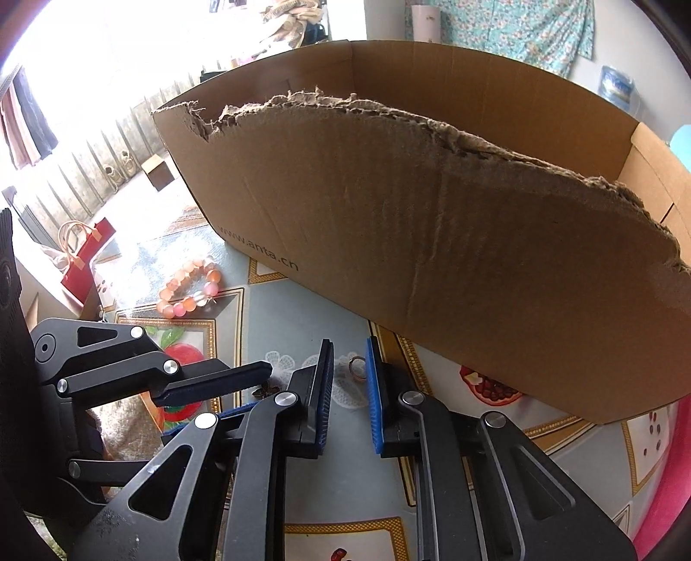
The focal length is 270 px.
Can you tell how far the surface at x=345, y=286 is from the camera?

about 114 millimetres

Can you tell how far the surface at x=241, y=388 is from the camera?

about 100 millimetres

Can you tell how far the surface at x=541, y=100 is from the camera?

about 134 millimetres

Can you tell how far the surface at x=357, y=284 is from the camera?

about 107 millimetres

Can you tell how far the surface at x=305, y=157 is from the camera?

about 64 millimetres

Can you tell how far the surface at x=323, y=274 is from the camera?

about 118 millimetres

